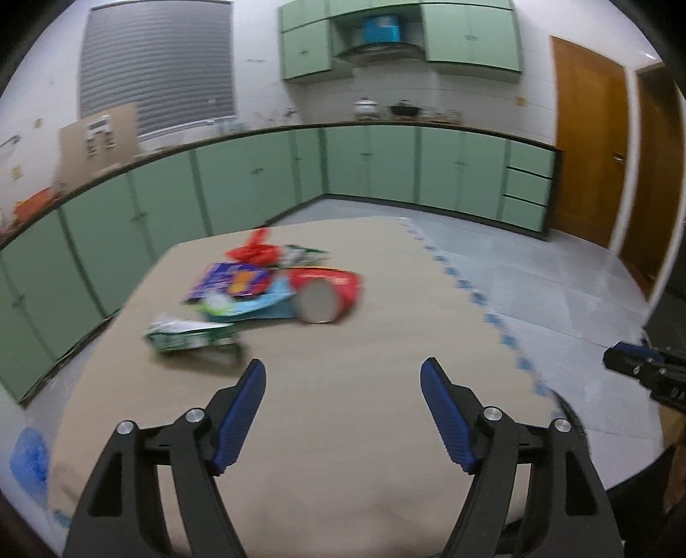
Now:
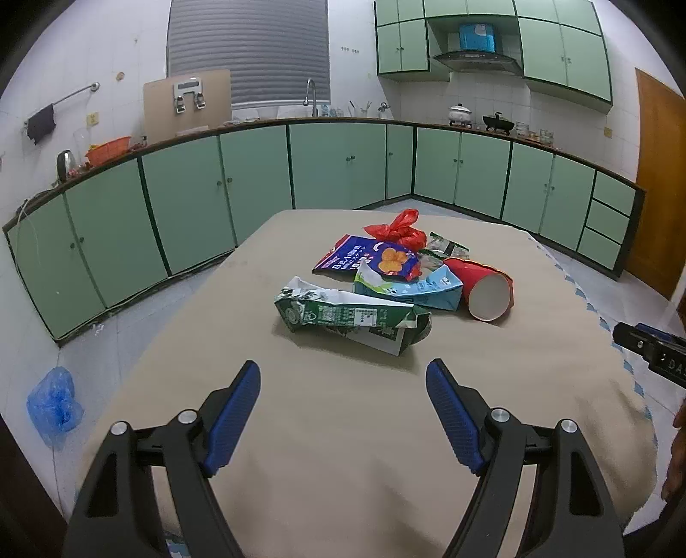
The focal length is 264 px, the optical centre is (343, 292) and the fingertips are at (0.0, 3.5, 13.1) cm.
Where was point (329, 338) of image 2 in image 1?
[189, 358]
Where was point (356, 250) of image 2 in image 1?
[216, 277]
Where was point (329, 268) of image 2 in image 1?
[193, 298]
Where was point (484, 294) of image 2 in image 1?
[313, 299]
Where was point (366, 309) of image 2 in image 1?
[201, 333]
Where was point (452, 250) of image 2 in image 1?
[302, 258]
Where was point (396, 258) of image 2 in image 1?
[245, 278]
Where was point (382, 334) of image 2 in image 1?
[220, 350]
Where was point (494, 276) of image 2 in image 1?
[320, 281]
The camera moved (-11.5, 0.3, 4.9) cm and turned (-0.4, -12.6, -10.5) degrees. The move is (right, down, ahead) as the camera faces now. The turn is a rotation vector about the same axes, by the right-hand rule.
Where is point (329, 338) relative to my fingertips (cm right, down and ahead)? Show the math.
Match in image 1: (189, 358)
Lens distortion: too large to triangulate
Depth ≈ 24.0 cm
Right of the camera = (x - centre x) * depth / focal length = (329 - 343) * 24.0 / 264 = -1.3 cm
Down from the camera = (y - centre y) * depth / focal length = (338 - 292) * 24.0 / 264 = 4.2 cm
From the fingertips = (right, down, depth) - fingertips = (-1.3, 4.2, 24.0) - (0.0, 3.5, 13.1) = (-1.3, 0.7, 10.9) cm
If I closed now, would that point be between the fingertips? no
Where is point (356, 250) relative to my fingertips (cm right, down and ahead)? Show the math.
Match in image 1: (216, 277)
Lens distortion: too large to triangulate
Depth ≈ 34.6 cm
Right of the camera = (x - centre x) * depth / focal length = (356 - 343) * 34.6 / 264 = 1.7 cm
Down from the camera = (y - centre y) * depth / focal length = (250 - 292) * 34.6 / 264 = -5.5 cm
From the fingertips = (right, down, depth) - fingertips = (1.7, -5.5, 34.6) - (0.0, 3.5, 13.1) = (1.7, -9.0, 21.5) cm
If I closed now, would that point be between the fingertips? no
